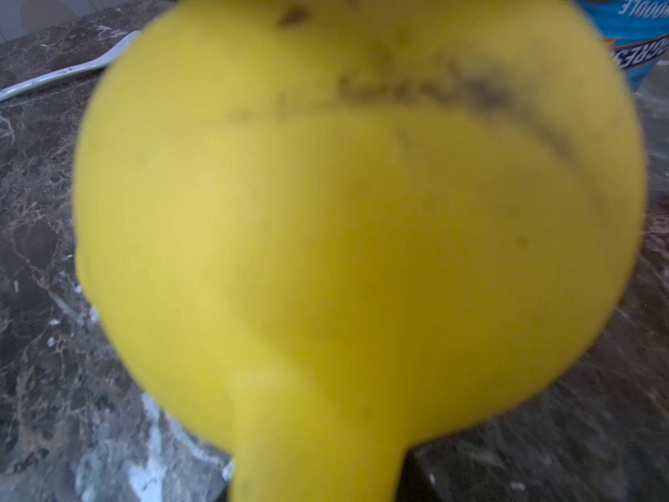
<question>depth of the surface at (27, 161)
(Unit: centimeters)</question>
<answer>Roughly 18.1 cm from the viewpoint.</answer>
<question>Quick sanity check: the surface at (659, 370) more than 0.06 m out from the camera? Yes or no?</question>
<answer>Yes</answer>
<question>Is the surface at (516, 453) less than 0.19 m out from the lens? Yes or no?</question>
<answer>Yes</answer>
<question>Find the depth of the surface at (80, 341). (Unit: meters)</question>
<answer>0.119 m, roughly.</answer>
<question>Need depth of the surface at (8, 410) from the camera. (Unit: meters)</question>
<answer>0.107 m from the camera.</answer>
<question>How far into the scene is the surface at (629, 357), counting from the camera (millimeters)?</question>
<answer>Looks like 107 mm.</answer>
